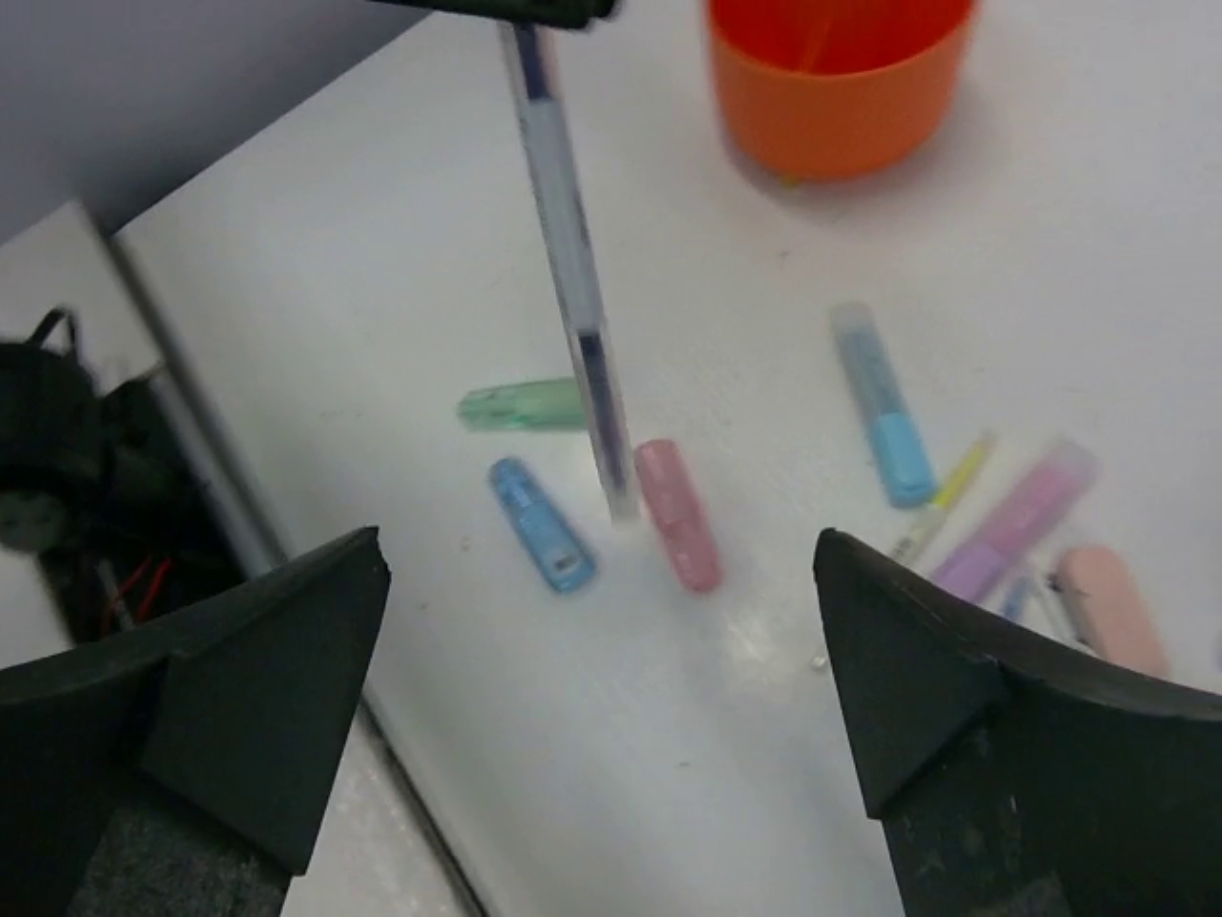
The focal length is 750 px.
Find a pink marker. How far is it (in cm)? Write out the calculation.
Location: (669, 491)
Edges: (649, 441), (708, 590)
Apparent span = sqrt((708 - 649)^2 + (590 - 441)^2) = 160 px
Actual span ≈ 8.5 cm
Distance = focal length * actual span / apparent span = 750 * 8.5 / 160 = 39.8 cm
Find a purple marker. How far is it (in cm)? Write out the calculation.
Location: (1024, 516)
Edges: (999, 505), (1035, 539)
Apparent span = sqrt((1035 - 999)^2 + (539 - 505)^2) = 50 px
Actual span ≈ 2.3 cm
Distance = focal length * actual span / apparent span = 750 * 2.3 / 50 = 34.5 cm
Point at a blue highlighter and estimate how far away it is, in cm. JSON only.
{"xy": [902, 459], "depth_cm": 37.8}
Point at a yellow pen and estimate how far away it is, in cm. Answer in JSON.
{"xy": [930, 516], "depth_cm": 37.9}
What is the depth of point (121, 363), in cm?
50.1
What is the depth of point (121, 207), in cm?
59.6
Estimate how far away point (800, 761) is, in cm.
34.8
